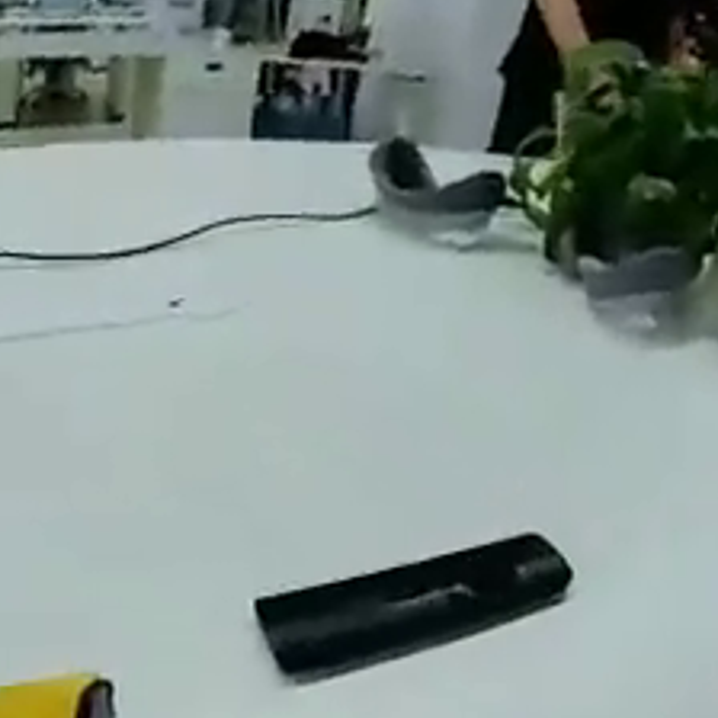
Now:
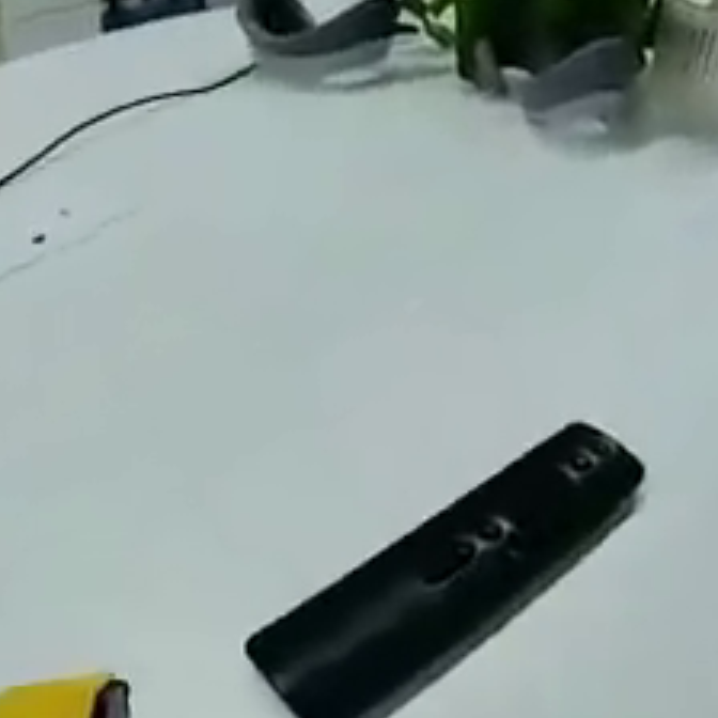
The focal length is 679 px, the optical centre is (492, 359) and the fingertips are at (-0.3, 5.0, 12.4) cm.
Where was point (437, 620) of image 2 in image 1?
[389, 627]
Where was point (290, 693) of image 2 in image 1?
[275, 641]
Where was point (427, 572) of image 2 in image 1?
[391, 594]
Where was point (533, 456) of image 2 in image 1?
[493, 547]
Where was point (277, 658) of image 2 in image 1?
[273, 619]
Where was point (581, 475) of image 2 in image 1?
[525, 568]
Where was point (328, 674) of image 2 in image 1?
[304, 645]
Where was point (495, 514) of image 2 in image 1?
[453, 577]
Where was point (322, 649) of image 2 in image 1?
[305, 624]
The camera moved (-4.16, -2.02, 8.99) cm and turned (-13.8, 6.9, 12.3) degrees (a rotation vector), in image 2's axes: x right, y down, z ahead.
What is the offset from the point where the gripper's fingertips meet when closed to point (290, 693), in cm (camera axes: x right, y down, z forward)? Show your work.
In image 1: (275, 641)
Lens distortion: noticeable, but triangulation still works here
Corrected for the turn = (275, 641) rotated by (13.8, -6.9, -12.3) degrees = (248, 518)
Shift in y = 518 - 693 = -175 px
Pixels from centre = 518 - 359 = 159 px
Depth = (focal length × move down - pixels from centre × move ahead) / shift = (679 × (-2.02) - 159 × 8.99) / (-175) = (-1371.58 - 1429.41) / (-175) = -2800.99 / (-175) = 16.0 cm
Right of the camera ≈ -5.4 cm
Down from the camera ≈ 8.9 cm
From the fingertips = (right, down, depth) - fingertips = (-5.4, 8.9, 16.0) - (-0.3, 5.0, 12.4) = (-5.1, 3.9, 3.6) cm
Would closing now pinch that exact spot? no
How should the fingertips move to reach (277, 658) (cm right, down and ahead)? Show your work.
In image 1: (273, 619)
Lens distortion: noticeable, but triangulation still works here
Corrected for the turn = (273, 619) rotated by (13.8, -6.9, -12.3) degrees = (240, 499)
Shift in y = 499 - 658 = -159 px
Pixels from centre = 499 - 359 = 140 px
Depth = (focal length × move down - pixels from centre × move ahead) / shift = (679 × (-2.02) - 140 × 8.99) / (-159) = (-1371.58 - 1258.6) / (-159) = -2630.18 / (-159) = 16.5 cm
Right of the camera ≈ -5.8 cm
Down from the camera ≈ 8.1 cm
From the fingertips = (right, down, depth) - fingertips = (-5.8, 8.1, 16.5) - (-0.3, 5.0, 12.4) = (-5.5, 3.1, 4.1) cm
Would closing now pinch that exact spot? no
